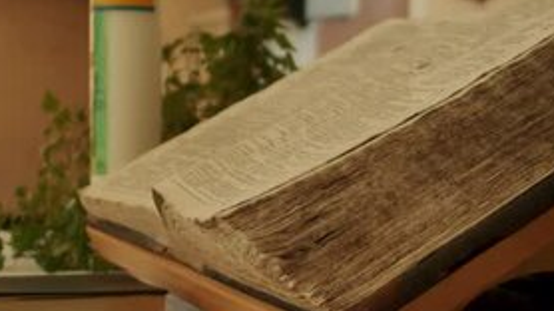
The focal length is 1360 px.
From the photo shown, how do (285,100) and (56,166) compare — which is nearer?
(285,100)

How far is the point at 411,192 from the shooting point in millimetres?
839

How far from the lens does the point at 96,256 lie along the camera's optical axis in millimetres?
1347

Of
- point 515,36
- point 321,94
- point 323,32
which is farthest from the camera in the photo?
point 323,32

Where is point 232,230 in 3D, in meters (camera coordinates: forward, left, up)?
(0.80, 0.03, -0.04)

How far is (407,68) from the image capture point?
1059mm

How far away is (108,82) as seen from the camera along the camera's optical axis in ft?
4.72

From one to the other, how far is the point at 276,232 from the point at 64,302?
28 centimetres

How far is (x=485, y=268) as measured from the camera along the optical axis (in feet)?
2.80

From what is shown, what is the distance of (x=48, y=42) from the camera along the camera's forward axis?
316 inches

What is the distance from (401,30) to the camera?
1.26 metres

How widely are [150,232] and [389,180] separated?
35 cm

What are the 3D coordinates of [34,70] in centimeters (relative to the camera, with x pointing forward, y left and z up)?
(803, 144, 50)

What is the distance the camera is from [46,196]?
4.77 ft

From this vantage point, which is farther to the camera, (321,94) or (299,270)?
(321,94)

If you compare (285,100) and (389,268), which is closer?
(389,268)

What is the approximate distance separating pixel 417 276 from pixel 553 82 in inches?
7.0

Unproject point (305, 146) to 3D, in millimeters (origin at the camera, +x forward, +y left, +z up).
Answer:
(946, -20, 6)

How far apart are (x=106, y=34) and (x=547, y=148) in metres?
0.67

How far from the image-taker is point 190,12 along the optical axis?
6190 mm

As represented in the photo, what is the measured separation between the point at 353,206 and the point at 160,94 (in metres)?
0.69

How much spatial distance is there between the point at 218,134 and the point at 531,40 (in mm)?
359

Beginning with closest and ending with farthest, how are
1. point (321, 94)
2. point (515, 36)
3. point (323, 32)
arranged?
point (515, 36), point (321, 94), point (323, 32)
